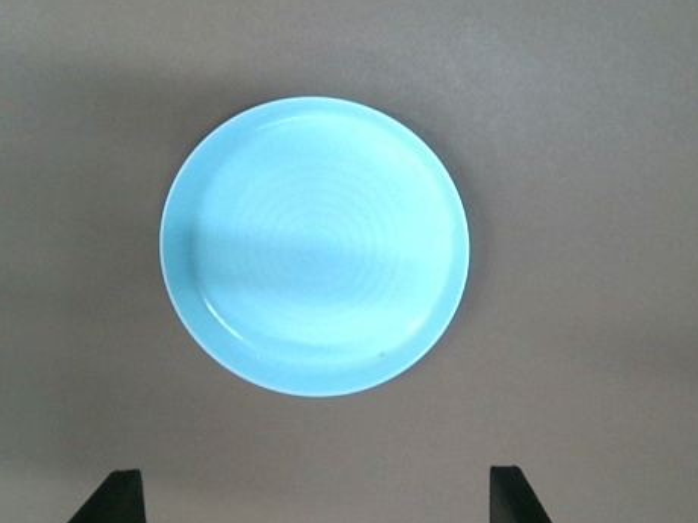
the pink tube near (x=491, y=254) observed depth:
not visible
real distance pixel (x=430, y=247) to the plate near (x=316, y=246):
71 millimeters
